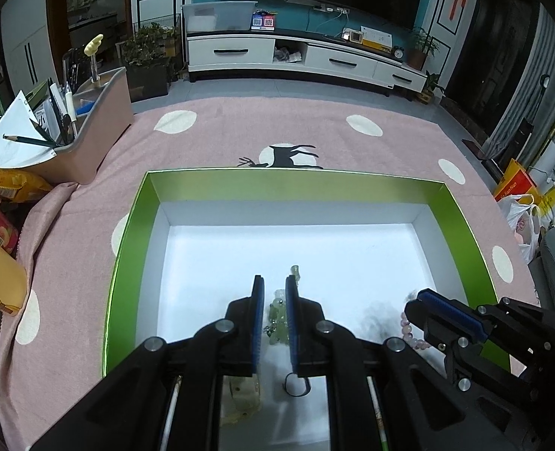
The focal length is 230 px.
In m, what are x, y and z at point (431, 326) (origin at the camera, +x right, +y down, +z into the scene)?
(0.091, 0.059, 0.104)

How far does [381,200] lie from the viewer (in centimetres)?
20.2

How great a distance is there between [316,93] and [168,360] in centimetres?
170.0

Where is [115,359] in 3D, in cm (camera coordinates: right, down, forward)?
(-8.6, 7.3, 8.6)

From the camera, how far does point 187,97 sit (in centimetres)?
122.7

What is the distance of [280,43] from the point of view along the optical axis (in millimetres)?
1291

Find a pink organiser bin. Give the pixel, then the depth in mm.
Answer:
(93,131), 212 mm

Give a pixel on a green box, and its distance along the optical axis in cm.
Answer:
(131, 225), 12.6 cm

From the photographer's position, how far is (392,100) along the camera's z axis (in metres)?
1.636

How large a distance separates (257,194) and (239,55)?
1.588 meters

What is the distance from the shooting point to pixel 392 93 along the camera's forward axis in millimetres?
1763

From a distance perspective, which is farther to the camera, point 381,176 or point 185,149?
point 185,149

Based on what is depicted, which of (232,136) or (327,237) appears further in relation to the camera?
(232,136)

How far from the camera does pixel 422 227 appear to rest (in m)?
0.224

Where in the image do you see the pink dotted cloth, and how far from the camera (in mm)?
[274, 135], 312 mm

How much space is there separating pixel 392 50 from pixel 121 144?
2256 mm

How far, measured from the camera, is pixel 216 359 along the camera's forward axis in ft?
0.205

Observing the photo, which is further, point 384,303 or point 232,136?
point 232,136

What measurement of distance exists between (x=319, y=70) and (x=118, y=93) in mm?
1626

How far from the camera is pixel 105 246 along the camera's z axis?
7.28 inches
